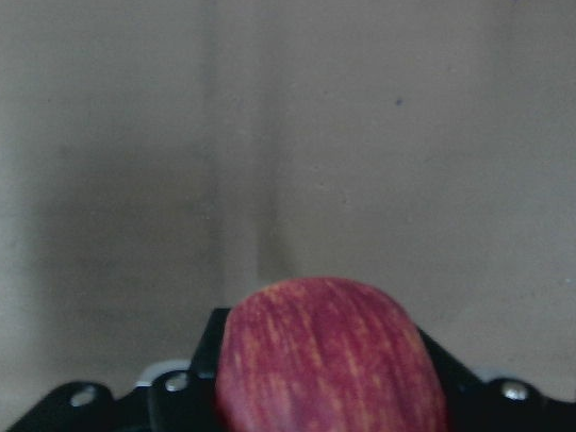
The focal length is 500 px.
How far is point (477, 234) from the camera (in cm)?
17.4
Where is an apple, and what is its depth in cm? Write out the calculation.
Position in the image: (323, 354)
Endpoints: (220, 354), (426, 354)
Span in pixels = 426 - 220 = 206 px
Real span ≈ 4.8 cm
Distance = focal length · real span / span in pixels = 500 · 4.8 / 206 = 11.7 cm
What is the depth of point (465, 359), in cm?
18.4
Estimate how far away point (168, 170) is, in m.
0.171
